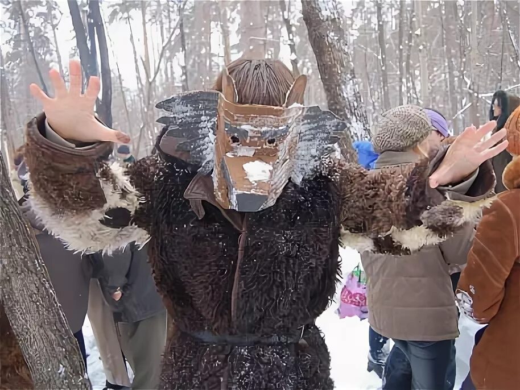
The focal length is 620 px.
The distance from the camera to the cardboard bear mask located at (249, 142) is 1.58 meters.
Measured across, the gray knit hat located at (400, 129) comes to 0.23 meters.
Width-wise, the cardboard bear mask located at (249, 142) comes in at 0.46 meters.
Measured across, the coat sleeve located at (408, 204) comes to 0.23 meters.
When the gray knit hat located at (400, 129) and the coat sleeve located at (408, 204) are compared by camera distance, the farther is the gray knit hat.
